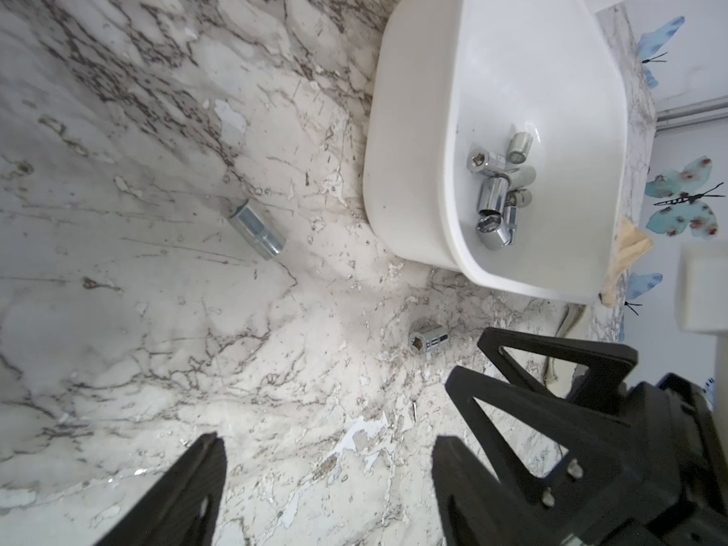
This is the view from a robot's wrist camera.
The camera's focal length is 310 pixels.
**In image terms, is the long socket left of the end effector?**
Yes

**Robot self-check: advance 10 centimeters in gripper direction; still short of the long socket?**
No

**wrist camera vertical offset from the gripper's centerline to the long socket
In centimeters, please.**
Roughly 4.3 centimeters up.

